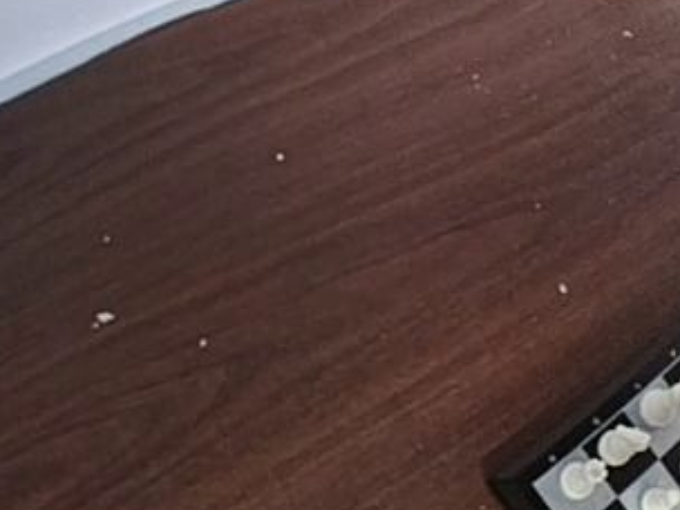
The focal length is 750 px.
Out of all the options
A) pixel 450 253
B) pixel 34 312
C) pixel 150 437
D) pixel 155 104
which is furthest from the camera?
pixel 155 104

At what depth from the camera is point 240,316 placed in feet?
1.287

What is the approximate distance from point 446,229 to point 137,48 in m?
0.235

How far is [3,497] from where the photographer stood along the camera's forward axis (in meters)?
0.335

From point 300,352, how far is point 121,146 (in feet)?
0.556

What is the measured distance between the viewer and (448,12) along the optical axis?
0.512 m

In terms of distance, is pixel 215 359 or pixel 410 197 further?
pixel 410 197

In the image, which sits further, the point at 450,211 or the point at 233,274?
the point at 450,211

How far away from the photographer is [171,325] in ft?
1.269

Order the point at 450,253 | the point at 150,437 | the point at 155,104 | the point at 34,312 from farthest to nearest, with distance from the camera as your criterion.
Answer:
the point at 155,104, the point at 450,253, the point at 34,312, the point at 150,437

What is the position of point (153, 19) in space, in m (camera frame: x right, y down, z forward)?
(-0.125, -0.165, 0.493)

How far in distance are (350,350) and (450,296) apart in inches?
2.52

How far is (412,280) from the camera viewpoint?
1.346 feet

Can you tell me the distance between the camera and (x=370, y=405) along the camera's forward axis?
1.230 ft

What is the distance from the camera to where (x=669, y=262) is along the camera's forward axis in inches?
16.88

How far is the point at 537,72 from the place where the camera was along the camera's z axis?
1.612 ft

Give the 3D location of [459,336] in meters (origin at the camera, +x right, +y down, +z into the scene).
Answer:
(0.064, 0.042, 0.396)

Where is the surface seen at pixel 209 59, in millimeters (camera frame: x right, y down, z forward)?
(-83, -128, 477)

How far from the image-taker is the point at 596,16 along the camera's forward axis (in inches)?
20.66

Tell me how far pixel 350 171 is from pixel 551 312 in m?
0.140

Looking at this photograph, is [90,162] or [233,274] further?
[90,162]

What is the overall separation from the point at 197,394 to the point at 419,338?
0.389 feet

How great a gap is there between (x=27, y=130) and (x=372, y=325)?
246 millimetres
